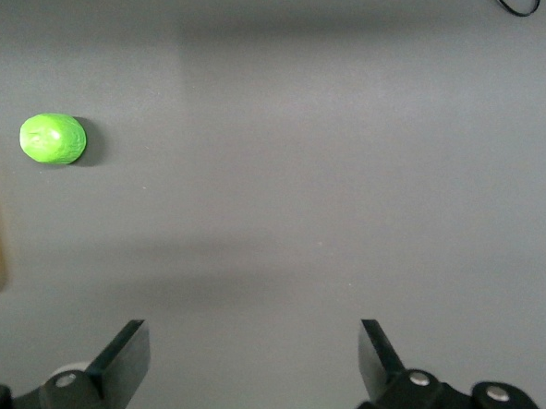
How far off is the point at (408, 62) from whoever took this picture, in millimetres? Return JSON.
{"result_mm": 530}
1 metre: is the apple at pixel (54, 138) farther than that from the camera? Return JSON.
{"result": false}
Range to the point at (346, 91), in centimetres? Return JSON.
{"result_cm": 54}
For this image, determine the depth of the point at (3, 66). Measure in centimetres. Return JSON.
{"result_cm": 53}
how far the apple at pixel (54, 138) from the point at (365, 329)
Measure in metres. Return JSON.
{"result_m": 0.50}
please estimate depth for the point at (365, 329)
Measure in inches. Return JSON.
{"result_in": 6}
